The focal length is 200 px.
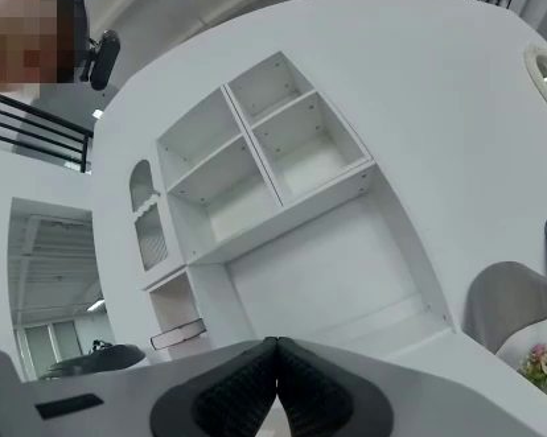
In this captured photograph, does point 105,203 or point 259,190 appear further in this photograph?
point 105,203

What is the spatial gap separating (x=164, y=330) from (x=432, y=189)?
3.949 ft

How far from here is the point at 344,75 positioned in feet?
2.777

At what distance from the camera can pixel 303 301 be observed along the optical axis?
73.9 centimetres

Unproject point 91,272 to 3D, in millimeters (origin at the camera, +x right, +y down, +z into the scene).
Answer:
(-3411, 923, 2896)

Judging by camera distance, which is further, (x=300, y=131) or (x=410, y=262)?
(x=300, y=131)

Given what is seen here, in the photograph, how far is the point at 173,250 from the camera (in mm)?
687

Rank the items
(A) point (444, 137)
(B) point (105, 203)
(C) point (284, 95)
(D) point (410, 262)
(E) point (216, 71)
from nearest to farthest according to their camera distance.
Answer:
(D) point (410, 262), (A) point (444, 137), (C) point (284, 95), (E) point (216, 71), (B) point (105, 203)

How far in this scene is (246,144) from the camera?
73.0 cm

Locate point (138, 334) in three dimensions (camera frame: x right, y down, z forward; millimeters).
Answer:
(-916, 755, 1052)

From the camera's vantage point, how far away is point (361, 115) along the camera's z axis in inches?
30.83

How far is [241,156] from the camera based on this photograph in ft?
2.553

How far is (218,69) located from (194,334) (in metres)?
1.518

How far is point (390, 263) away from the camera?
0.649m

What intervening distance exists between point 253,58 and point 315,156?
0.830 meters

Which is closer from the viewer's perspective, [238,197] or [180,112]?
[238,197]

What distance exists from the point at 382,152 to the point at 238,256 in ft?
2.454

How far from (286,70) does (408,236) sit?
2.753 ft

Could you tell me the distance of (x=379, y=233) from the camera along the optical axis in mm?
683

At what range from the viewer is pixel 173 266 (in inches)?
26.55

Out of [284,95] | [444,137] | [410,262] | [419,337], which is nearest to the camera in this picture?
[419,337]

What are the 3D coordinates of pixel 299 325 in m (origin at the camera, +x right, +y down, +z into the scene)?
(0.103, 0.427, 0.725)

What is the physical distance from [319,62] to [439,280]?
3.666ft
